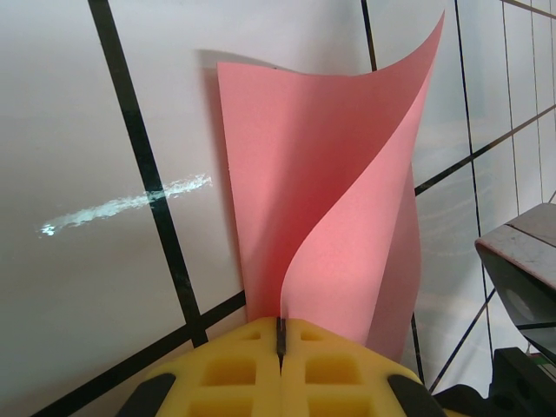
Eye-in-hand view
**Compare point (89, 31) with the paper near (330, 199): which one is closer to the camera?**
Point (89, 31)

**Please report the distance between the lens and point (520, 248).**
89 mm

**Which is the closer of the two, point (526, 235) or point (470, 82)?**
Point (526, 235)

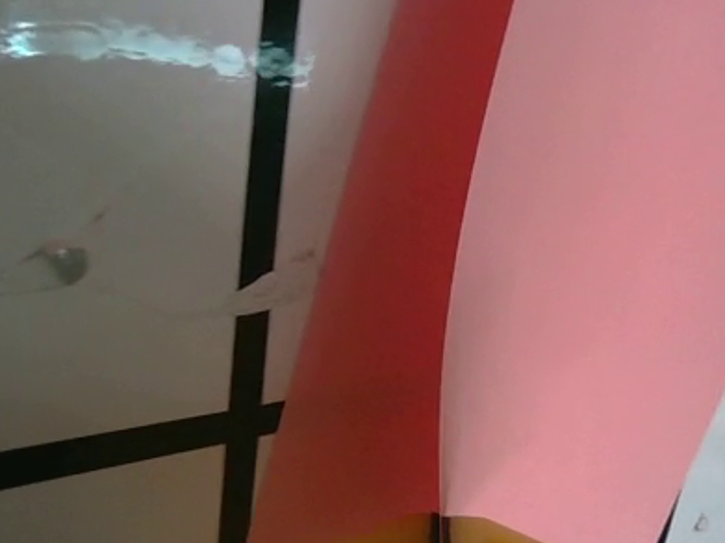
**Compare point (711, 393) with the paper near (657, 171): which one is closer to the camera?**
The paper near (657, 171)

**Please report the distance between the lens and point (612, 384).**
120 mm

